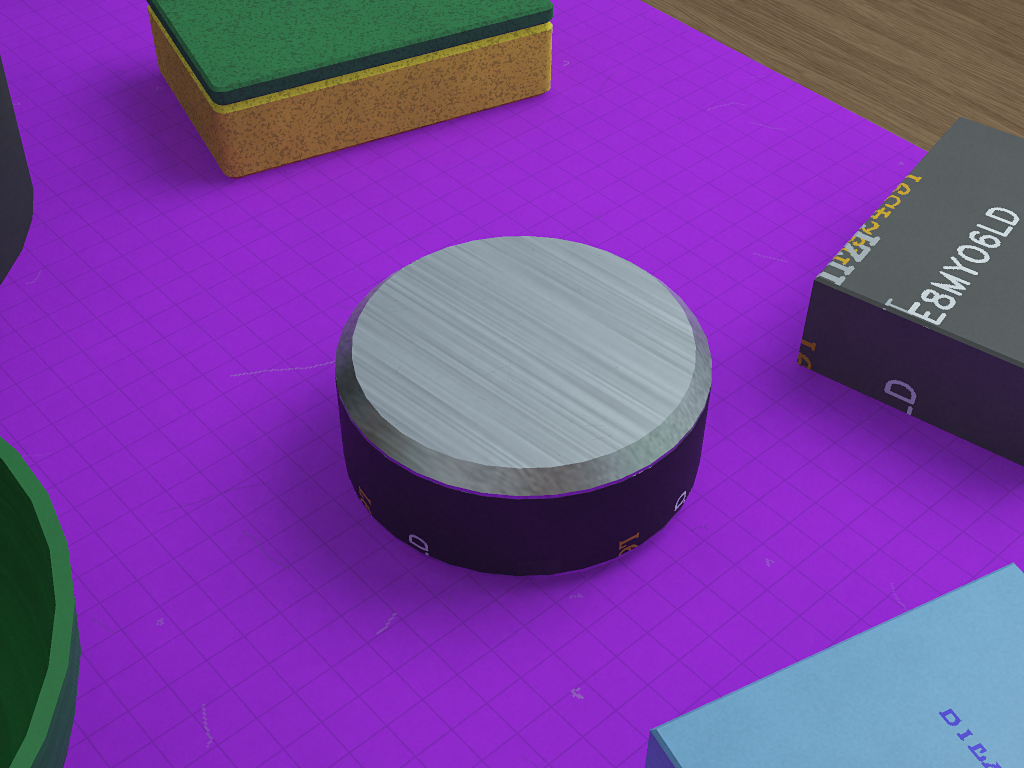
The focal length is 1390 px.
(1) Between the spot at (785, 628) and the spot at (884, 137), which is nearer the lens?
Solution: the spot at (785, 628)
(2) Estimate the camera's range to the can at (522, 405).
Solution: 0.297 m
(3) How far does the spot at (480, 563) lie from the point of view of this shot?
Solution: 0.301 m
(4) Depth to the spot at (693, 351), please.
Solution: 0.310 m
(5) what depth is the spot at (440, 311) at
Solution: 0.319 m
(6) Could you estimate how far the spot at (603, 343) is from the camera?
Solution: 0.312 m
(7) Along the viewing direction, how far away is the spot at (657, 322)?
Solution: 0.317 m
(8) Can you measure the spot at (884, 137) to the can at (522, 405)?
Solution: 0.196 m
